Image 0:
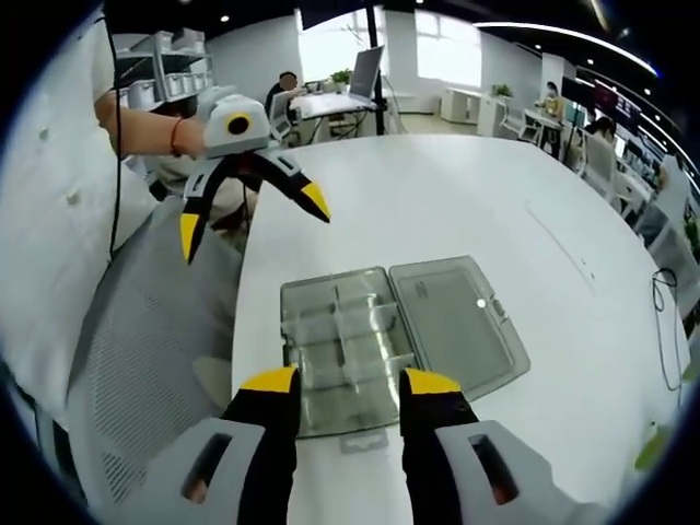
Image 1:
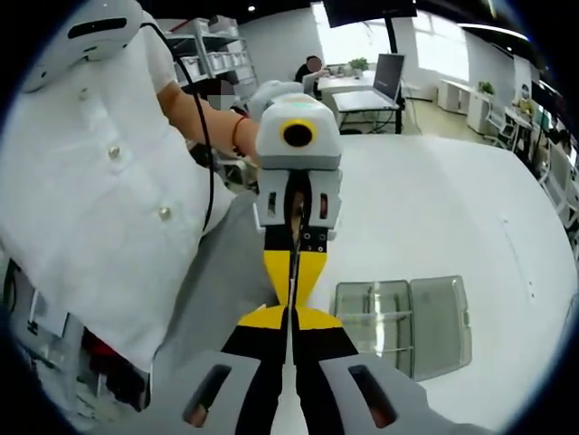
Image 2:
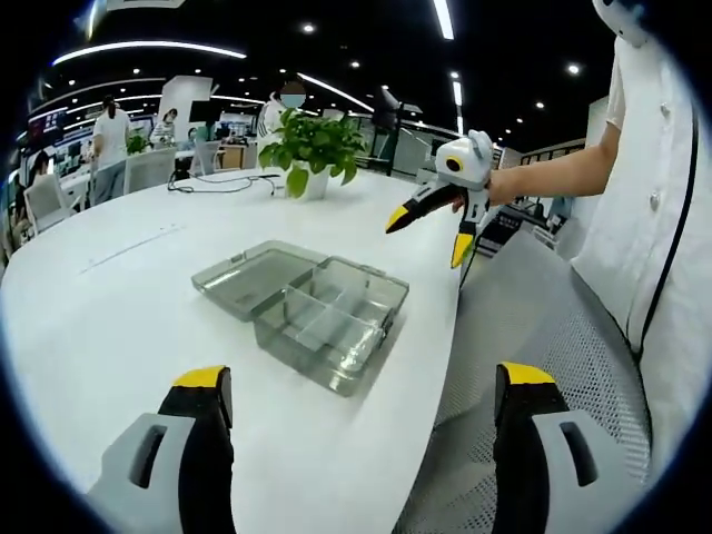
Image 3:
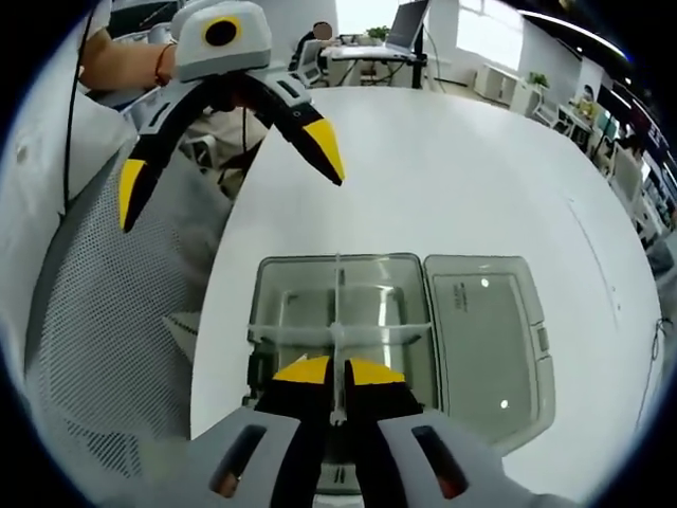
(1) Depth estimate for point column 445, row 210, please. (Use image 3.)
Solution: 23.8 centimetres
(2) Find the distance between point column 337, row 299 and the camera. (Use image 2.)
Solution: 31.4 centimetres
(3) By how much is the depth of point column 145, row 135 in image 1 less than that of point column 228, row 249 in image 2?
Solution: 22.7 centimetres
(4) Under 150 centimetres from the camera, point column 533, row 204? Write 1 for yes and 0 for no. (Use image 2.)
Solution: 0
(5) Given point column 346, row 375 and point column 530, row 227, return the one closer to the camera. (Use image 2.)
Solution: point column 346, row 375
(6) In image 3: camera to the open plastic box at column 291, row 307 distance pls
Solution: 18.7 centimetres
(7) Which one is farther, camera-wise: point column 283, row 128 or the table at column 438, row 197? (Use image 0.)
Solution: point column 283, row 128
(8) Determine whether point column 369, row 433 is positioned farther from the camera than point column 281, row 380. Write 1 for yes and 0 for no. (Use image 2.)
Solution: 0
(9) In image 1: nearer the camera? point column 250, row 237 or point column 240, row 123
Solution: point column 240, row 123
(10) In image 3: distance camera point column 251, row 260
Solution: 21.7 centimetres
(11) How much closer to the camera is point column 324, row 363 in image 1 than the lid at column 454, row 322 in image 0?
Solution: 17.2 centimetres
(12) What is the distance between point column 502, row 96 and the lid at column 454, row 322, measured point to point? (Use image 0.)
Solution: 392.1 centimetres
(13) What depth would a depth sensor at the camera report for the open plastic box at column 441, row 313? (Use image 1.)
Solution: 20.9 centimetres
